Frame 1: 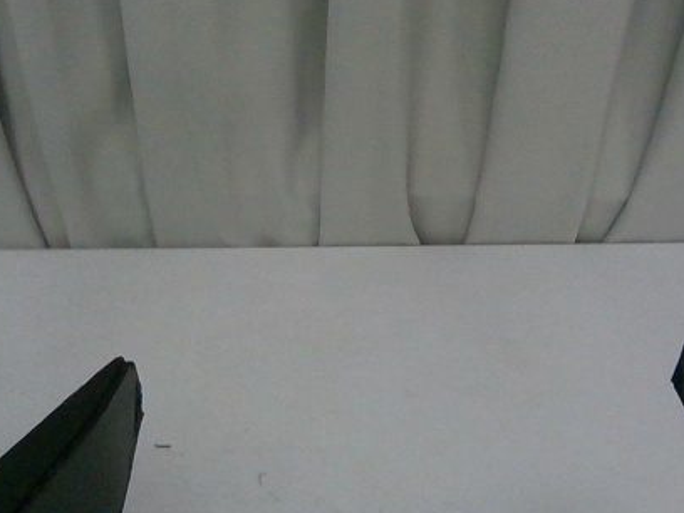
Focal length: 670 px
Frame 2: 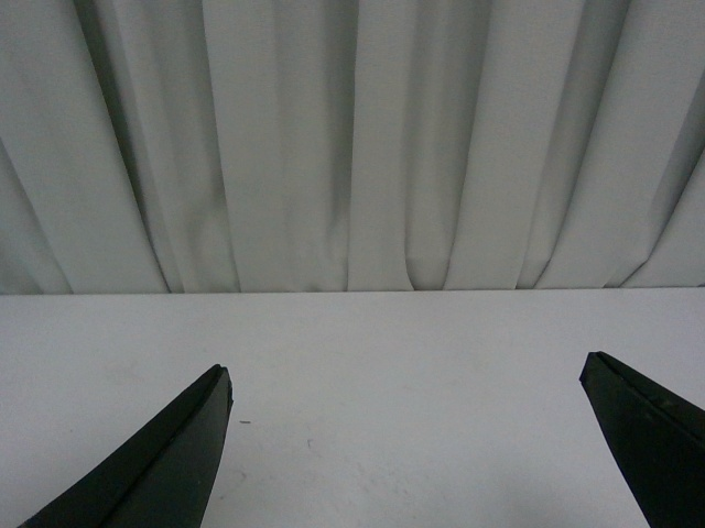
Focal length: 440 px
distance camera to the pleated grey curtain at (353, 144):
46.6 cm
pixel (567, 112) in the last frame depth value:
47.2 cm
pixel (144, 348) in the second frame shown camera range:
51.0 cm
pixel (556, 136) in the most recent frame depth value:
48.5 cm
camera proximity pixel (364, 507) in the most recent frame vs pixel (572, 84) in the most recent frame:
pixel (364, 507) in the most recent frame
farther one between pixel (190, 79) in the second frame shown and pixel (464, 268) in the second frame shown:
pixel (464, 268) in the second frame shown
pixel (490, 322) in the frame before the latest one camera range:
52.2 cm
